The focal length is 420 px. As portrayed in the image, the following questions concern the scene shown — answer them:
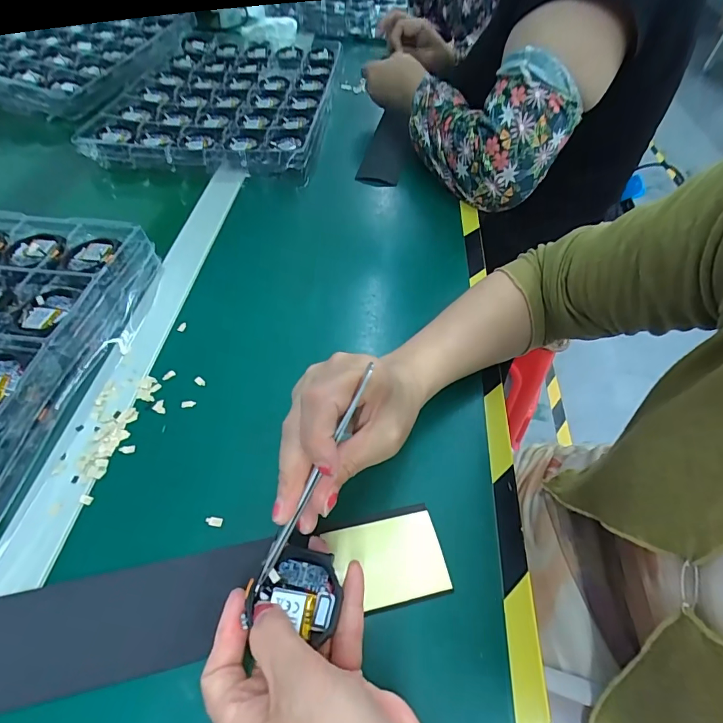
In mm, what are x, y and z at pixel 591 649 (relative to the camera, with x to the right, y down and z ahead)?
(174, 218, 315)

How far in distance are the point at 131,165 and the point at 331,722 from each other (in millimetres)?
608

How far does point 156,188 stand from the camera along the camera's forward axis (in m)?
0.556

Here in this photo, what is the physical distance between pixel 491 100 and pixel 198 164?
35.5cm

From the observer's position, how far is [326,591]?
22.0 centimetres

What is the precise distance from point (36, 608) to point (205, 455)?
0.125 metres

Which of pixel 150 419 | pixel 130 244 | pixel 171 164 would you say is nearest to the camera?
pixel 150 419

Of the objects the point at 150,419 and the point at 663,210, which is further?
the point at 150,419

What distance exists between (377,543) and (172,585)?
140 millimetres

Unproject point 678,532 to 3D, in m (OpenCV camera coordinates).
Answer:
(0.163, 0.088, 0.214)

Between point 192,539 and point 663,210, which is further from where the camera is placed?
point 192,539

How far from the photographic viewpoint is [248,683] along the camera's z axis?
0.634 ft

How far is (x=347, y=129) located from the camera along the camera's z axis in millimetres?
633

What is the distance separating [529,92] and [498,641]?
50.3 centimetres

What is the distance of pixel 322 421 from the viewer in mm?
192

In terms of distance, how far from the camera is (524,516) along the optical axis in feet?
1.354

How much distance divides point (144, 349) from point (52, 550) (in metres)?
0.164

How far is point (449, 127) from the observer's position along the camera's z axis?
0.505 metres

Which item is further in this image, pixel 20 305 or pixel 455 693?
pixel 20 305

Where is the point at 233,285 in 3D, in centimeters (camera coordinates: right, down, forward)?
(-13.5, -8.0, 43.7)

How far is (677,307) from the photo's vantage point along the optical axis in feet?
0.840

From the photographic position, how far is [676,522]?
21.7cm

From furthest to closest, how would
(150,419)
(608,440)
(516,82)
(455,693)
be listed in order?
(608,440) → (516,82) → (150,419) → (455,693)
